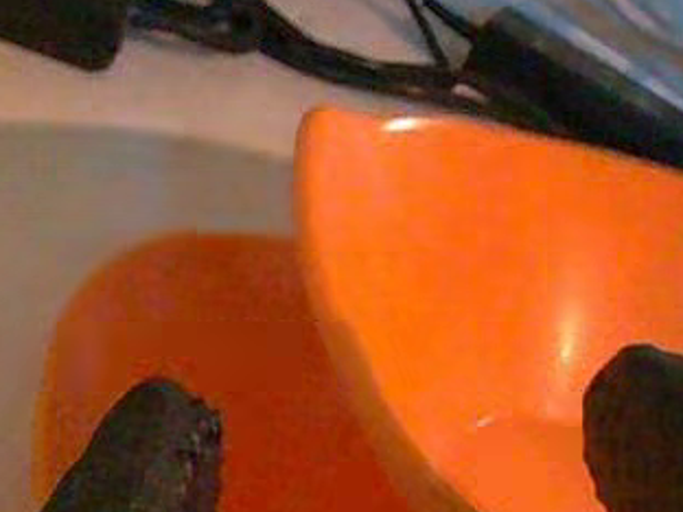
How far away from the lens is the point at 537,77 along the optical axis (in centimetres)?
42.8

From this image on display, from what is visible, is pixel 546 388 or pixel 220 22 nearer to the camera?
pixel 546 388

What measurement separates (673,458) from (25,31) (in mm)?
249

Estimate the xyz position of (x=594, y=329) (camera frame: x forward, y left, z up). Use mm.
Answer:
(234, -68, -20)

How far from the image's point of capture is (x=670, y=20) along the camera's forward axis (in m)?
0.45

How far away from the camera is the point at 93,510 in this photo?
7.2 cm

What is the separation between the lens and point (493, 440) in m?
0.21

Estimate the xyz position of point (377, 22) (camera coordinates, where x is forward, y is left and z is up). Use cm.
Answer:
(43.4, -1.8, 11.0)

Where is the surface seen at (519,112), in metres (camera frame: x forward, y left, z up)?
(0.417, -0.083, 0.065)

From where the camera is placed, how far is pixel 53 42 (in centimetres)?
27.8

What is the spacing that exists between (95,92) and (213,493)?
0.22 metres

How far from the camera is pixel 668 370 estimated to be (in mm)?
92

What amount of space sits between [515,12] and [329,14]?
0.343 ft

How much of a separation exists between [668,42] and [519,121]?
98 millimetres

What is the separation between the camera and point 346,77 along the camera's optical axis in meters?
0.36

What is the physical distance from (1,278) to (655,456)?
0.521 ft

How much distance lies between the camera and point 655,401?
0.09 meters

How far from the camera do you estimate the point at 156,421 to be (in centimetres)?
8.5

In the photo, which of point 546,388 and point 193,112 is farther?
point 193,112

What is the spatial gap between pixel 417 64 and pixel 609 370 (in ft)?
1.00
